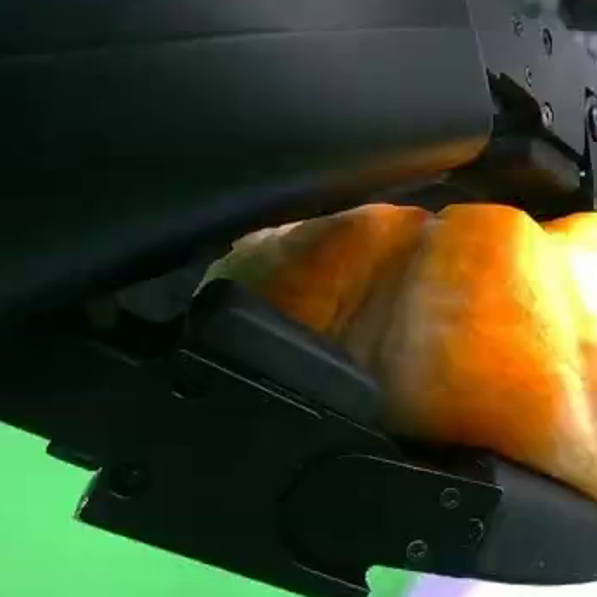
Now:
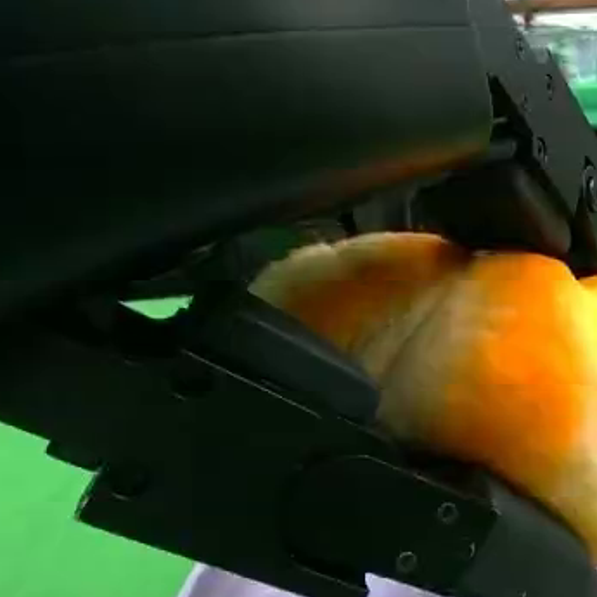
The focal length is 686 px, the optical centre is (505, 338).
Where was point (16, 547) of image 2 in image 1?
[184, 568]
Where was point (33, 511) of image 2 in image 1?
hidden
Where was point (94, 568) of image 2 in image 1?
out of view
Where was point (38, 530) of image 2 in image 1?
hidden
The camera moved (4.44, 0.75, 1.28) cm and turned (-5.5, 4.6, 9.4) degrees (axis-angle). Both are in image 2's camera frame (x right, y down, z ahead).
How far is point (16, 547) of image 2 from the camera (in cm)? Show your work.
Match in image 1: (184, 568)
Lens distortion: too large to triangulate
Estimated depth ≈ 22.8 cm
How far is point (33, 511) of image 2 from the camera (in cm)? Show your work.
Match in image 1: hidden, so can't triangulate
Estimated depth ≈ 24.6 cm
